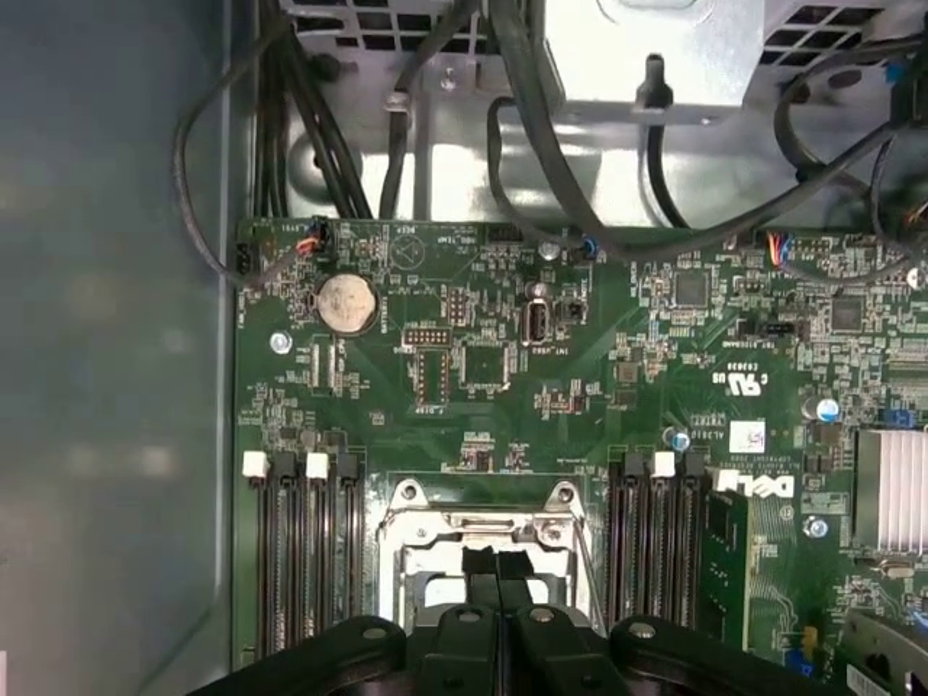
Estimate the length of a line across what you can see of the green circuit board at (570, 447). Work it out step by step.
Real size ≈ 22.8 cm
Opposite edges: (235, 440), (854, 454)
Size in the image = √((854 - 235)² + (454 - 440)²) = 619 px
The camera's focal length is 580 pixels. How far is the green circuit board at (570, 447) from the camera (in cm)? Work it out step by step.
Depth = focal length × real size / size in the image = 580 × 22.8 / 619 = 21.4 cm
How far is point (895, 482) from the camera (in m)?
0.20
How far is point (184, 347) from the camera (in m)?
0.17
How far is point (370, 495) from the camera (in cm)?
20.7
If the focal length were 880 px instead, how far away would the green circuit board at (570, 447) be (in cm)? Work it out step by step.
Depth = focal length × real size / size in the image = 880 × 22.8 / 619 = 32.4 cm
